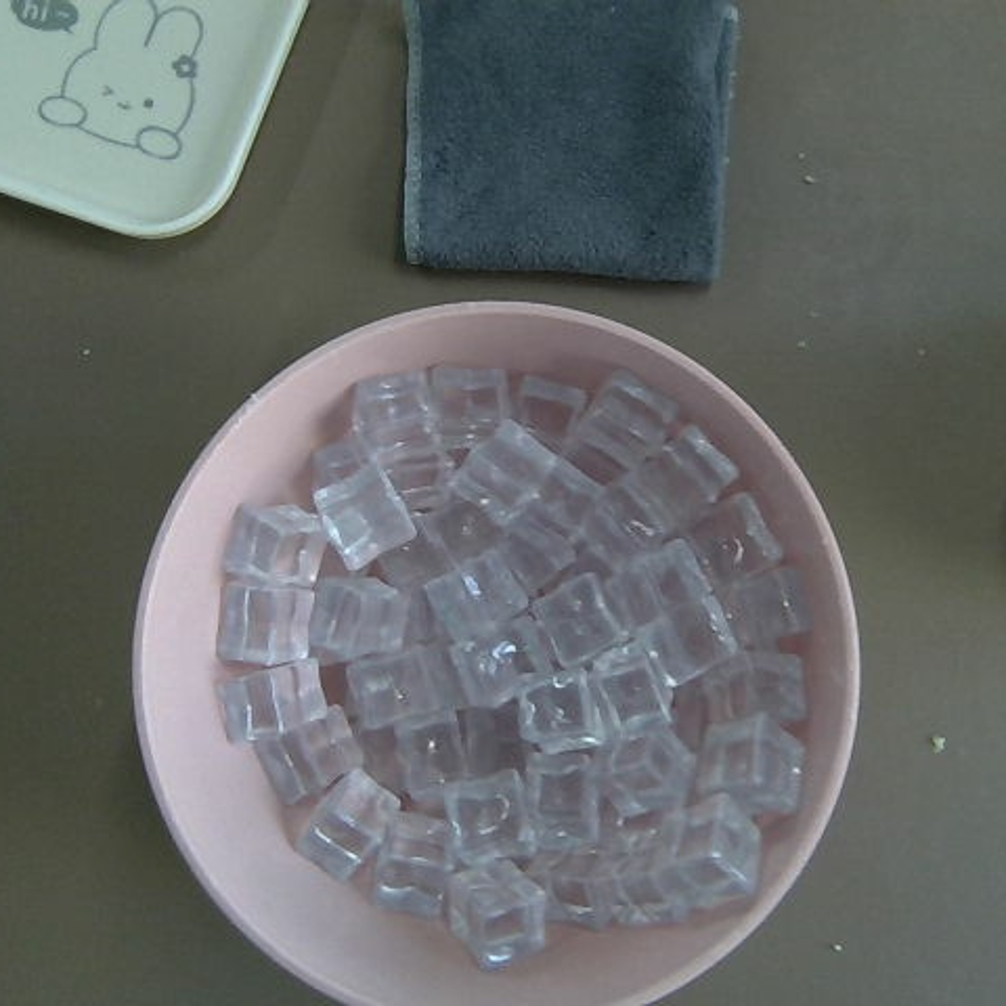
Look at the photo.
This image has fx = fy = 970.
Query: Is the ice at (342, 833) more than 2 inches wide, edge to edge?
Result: no
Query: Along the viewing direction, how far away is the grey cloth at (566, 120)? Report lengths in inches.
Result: approximately 14.9 inches
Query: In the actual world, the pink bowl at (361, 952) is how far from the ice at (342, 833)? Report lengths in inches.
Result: approximately 1.5 inches
